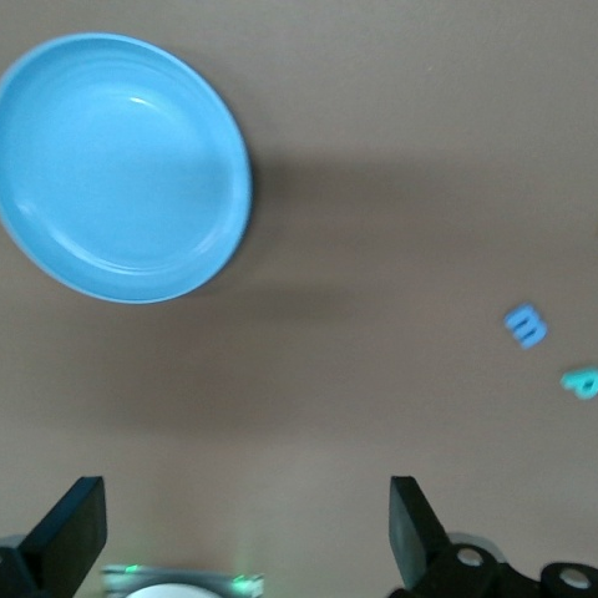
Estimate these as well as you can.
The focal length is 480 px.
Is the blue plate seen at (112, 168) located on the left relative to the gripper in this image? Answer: yes
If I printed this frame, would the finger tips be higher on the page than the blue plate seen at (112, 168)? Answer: no
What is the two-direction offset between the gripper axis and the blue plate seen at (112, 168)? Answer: 0.119 metres left, 0.149 metres up
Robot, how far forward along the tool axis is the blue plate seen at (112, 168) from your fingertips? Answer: 0.222 metres
